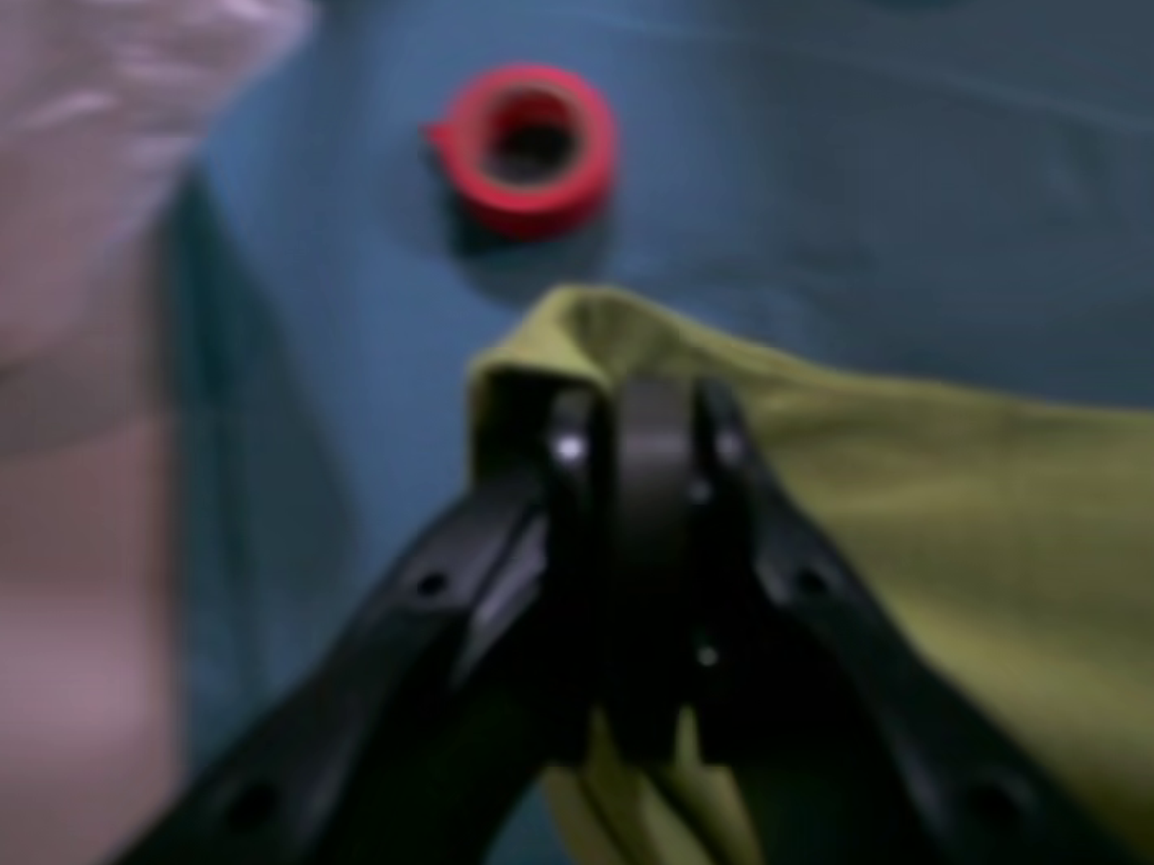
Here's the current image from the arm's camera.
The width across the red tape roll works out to 4.9 cm.
